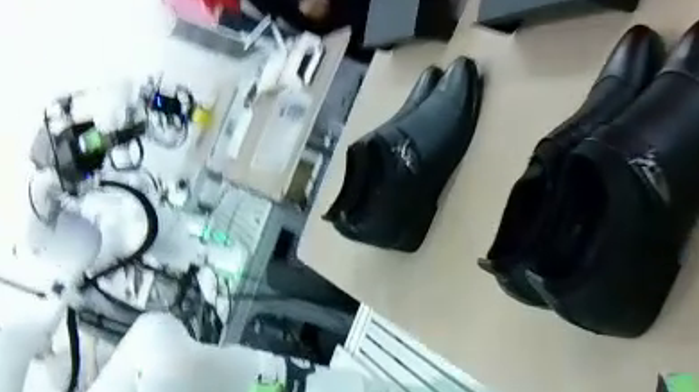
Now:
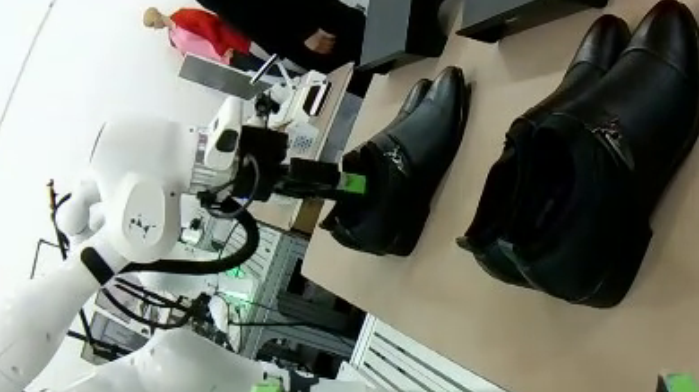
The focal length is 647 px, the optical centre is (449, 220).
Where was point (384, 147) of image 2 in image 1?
[393, 141]
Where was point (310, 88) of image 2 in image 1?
[304, 55]
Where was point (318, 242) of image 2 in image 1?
[317, 229]
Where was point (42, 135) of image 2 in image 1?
[29, 91]
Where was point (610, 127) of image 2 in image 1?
[647, 159]
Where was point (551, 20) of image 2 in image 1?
[574, 18]
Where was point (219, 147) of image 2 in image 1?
moved
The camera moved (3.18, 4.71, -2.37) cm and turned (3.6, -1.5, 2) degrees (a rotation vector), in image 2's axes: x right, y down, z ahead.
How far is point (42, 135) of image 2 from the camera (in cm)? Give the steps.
Same point in image 1: (29, 91)
Lens distortion: too large to triangulate
Depth by eye ≈ 364.0 cm
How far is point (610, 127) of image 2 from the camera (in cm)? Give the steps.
Same point in image 1: (647, 159)
Lens distortion: too large to triangulate
Depth by eye ≈ 46.2 cm
